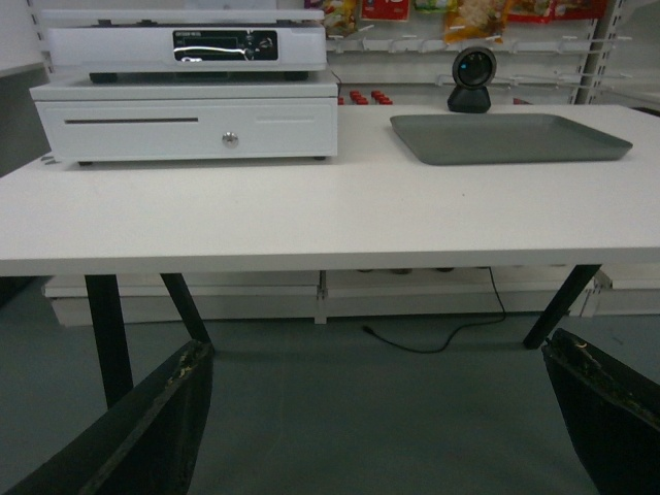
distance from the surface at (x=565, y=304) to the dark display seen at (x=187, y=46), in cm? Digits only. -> 109.9
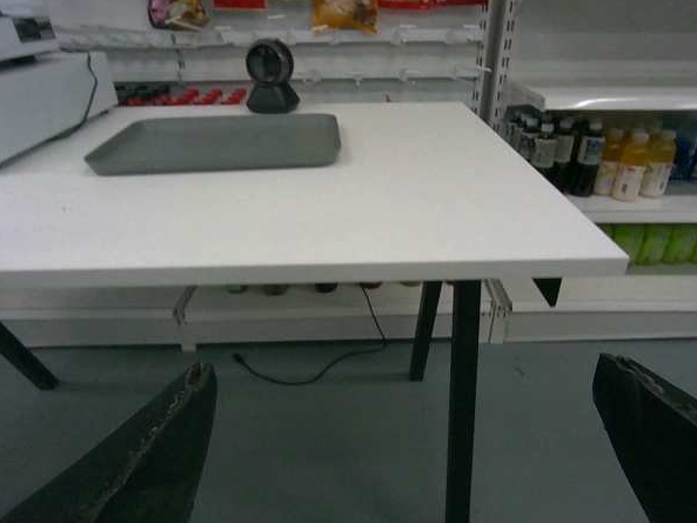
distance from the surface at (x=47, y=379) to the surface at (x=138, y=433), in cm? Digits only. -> 149.3
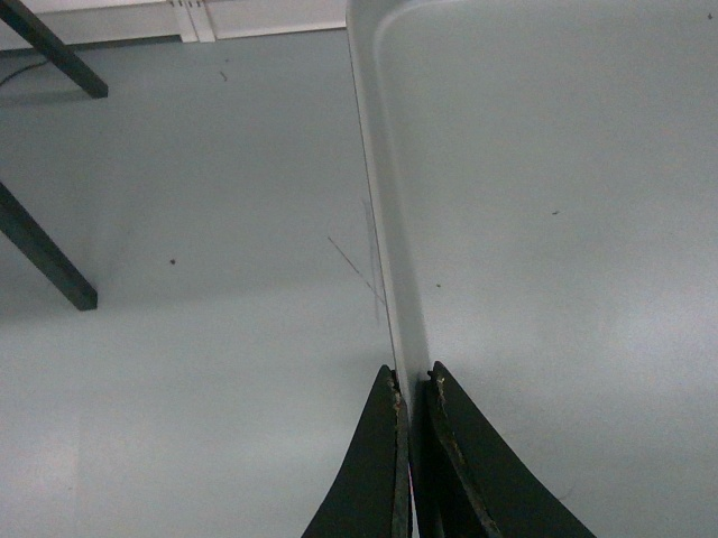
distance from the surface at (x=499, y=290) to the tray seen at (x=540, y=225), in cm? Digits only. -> 2.3
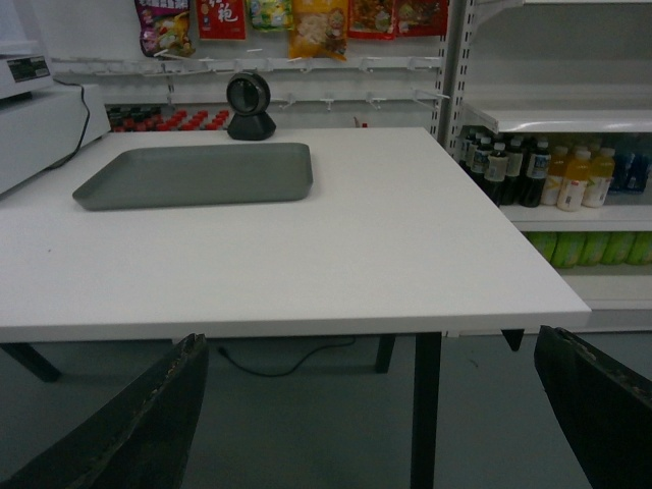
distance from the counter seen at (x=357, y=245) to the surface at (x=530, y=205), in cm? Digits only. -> 103.0
